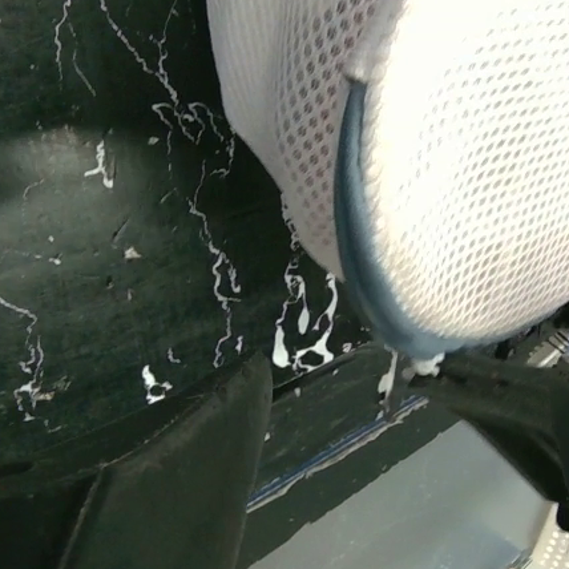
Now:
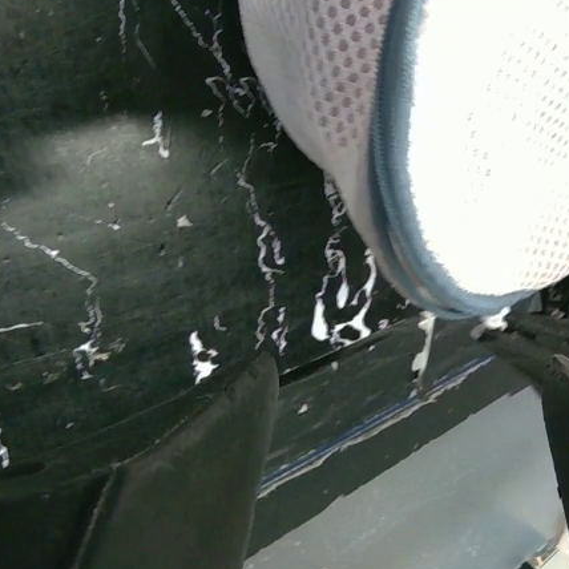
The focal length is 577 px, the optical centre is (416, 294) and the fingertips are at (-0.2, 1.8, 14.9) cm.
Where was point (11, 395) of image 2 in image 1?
out of view
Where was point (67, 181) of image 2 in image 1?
[1, 215]
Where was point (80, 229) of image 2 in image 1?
[17, 265]
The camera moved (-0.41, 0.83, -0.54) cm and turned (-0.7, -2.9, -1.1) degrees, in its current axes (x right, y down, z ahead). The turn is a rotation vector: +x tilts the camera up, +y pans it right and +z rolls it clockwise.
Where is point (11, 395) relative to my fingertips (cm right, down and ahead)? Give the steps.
In image 1: out of view, so can't triangulate
Estimated depth ≈ 20.8 cm
Right of the camera ≈ -14.8 cm
Down from the camera ≈ 3.7 cm
From the fingertips = (right, down, depth) - fingertips = (-14.8, 3.7, 20.8) - (-0.2, 1.8, 14.9) = (-14.6, 1.9, 5.9) cm
Is that point where the fingertips would close? no
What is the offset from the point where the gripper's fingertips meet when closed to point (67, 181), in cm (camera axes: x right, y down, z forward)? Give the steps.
In image 1: (1, 215)
Lens distortion: small
Without the rotation = (1, 215) rotated by (0.7, 2.9, 1.1) degrees = (45, 203)
Parallax in x = 45 - 67 = -22 px
Pixels from centre = 45 - 416 = -371 px
Depth = (focal length · move right - pixels from centre · move ahead) / parallax = (577 · (-0.41) - (-371) · (-0.54)) / (-22) = (-236.57 - 200.34) / (-22) = -436.91 / (-22) = 19.9 cm
Right of the camera ≈ -12.2 cm
Down from the camera ≈ -3.9 cm
From the fingertips = (right, down, depth) - fingertips = (-12.2, -3.9, 19.9) - (-0.2, 1.8, 14.9) = (-12.0, -5.7, 5.0) cm
Is that point where the fingertips would close? no
